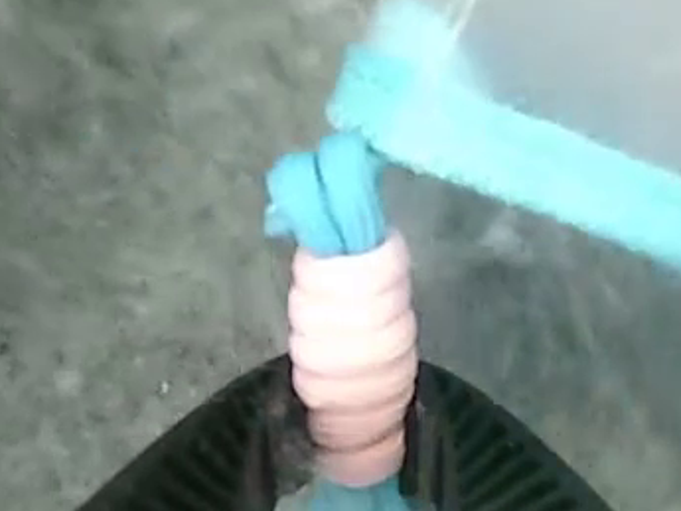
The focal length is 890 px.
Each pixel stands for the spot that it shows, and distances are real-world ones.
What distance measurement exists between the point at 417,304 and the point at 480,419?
3.3 cm

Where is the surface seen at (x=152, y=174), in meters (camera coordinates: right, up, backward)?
(-0.029, 0.013, -0.143)

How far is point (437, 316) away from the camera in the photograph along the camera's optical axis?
14.8 cm

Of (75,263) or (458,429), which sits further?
(75,263)

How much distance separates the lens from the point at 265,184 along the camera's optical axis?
0.142 metres

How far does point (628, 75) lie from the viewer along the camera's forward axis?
0.438 ft

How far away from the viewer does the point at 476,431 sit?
115mm

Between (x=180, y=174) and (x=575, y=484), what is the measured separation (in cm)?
7.7

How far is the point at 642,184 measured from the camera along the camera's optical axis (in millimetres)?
139

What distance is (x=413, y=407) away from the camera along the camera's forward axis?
0.408 feet

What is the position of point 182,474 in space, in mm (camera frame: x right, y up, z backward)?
(-18, -25, -105)

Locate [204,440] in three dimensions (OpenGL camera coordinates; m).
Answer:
(-0.017, -0.023, -0.111)

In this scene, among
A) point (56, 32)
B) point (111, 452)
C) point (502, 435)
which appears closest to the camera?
point (502, 435)

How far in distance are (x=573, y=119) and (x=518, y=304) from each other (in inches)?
1.26

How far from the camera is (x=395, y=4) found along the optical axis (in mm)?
132

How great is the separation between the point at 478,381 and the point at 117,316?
61 mm

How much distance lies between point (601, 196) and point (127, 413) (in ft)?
0.287

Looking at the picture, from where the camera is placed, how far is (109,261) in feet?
0.484

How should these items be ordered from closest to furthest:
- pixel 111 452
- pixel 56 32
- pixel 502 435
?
pixel 502 435 < pixel 56 32 < pixel 111 452

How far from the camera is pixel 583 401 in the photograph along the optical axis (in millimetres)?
151

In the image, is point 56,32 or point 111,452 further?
point 111,452

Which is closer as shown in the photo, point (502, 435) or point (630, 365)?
point (502, 435)

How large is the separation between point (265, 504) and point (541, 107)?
72 mm
